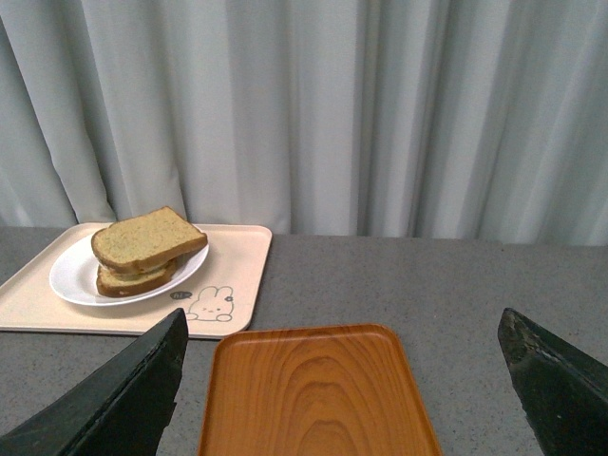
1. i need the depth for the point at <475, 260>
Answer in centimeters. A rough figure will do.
About 63 cm.
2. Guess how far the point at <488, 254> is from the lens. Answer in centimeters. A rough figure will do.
About 64 cm.
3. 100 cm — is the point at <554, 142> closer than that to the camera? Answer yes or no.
Yes.
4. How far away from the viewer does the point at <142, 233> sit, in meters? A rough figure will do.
About 0.55 m.
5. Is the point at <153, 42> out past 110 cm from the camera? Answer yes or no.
No.
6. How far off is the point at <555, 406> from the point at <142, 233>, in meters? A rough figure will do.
About 0.55 m.
